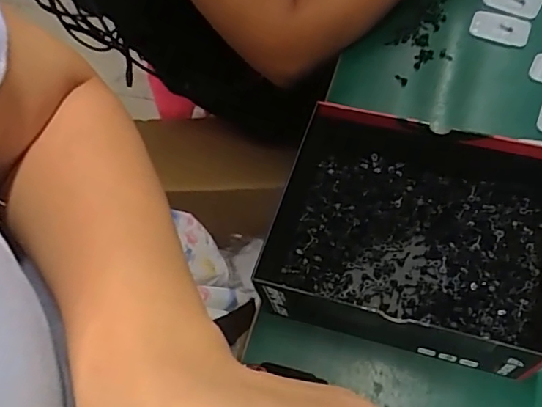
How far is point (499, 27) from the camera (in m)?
0.643
